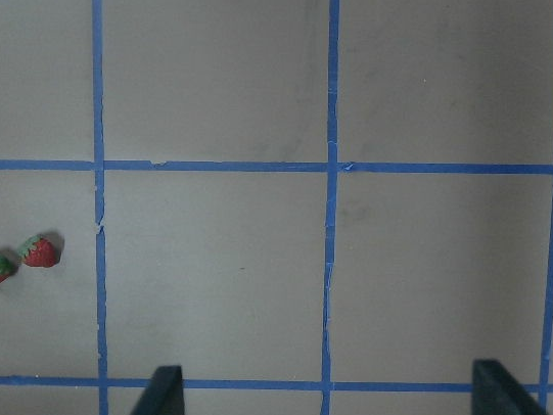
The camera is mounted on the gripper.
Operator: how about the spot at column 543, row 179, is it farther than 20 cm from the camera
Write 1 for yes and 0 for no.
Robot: 1
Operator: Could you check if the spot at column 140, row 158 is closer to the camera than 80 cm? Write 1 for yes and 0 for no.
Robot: 1
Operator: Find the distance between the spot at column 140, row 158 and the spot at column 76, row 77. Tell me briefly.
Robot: Close to 10.5 cm.
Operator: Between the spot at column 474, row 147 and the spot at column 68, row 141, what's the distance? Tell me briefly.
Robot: 42.2 cm or so.
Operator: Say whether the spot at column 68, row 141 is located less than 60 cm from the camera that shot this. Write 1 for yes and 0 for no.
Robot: 1
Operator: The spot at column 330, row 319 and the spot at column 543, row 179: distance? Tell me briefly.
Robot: Looks like 26.7 cm.
